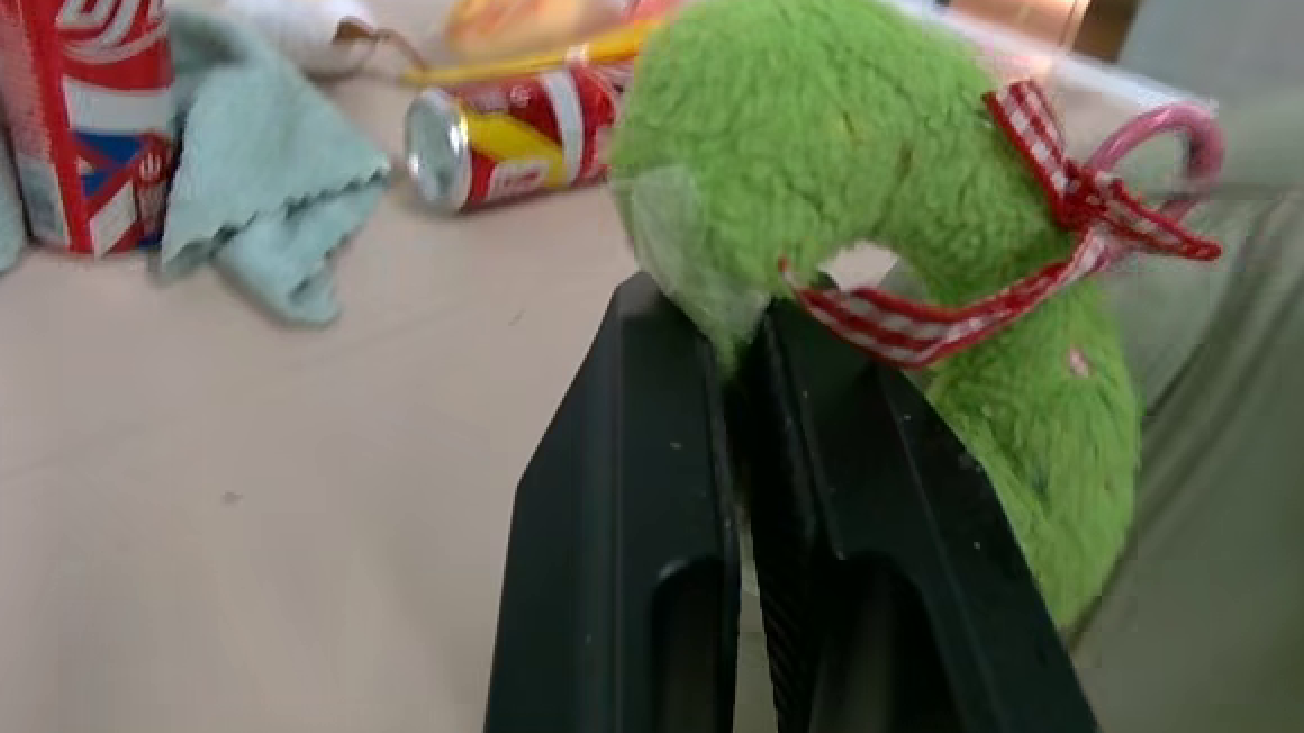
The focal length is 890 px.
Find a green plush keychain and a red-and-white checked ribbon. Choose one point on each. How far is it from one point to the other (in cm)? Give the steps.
Green plush keychain: pixel (801, 122), depth ≈ 8.0 cm
Red-and-white checked ribbon: pixel (900, 331), depth ≈ 8.1 cm
Offset in the image plane ≈ 2.1 cm
Depth offset = 8.1 - 8.0 = 0.1 cm
Distance = √(offset in the image plane² + depth offset²) = √(2.1² + 0.1²) = 2.1 cm
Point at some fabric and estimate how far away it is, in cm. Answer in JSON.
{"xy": [282, 178], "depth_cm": 34.1}
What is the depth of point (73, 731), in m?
0.18
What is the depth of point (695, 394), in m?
0.07
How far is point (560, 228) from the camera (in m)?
0.39
